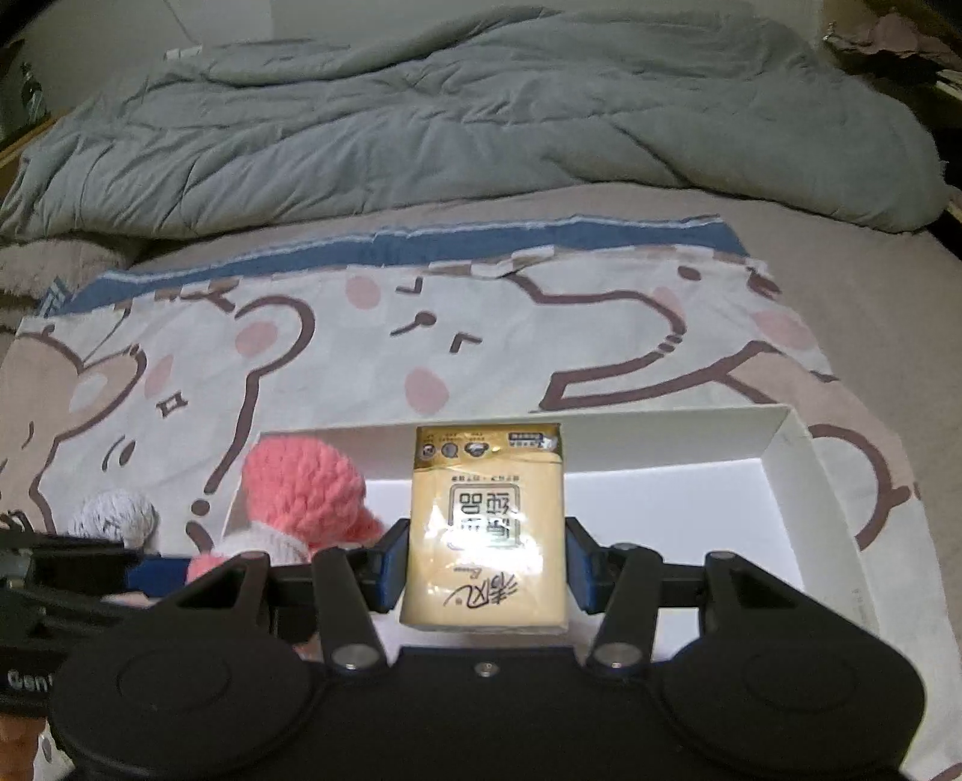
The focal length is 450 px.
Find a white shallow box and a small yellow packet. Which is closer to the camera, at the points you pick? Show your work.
White shallow box: at (686, 483), depth: about 24.9 cm
Small yellow packet: at (486, 560), depth: about 12.1 cm
Compare the depths: 12.1 < 24.9
Closer: small yellow packet
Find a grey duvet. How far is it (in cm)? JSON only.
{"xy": [502, 101], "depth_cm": 48.9}
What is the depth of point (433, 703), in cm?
4.7
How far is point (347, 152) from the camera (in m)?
0.482
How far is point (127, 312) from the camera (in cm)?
37.6
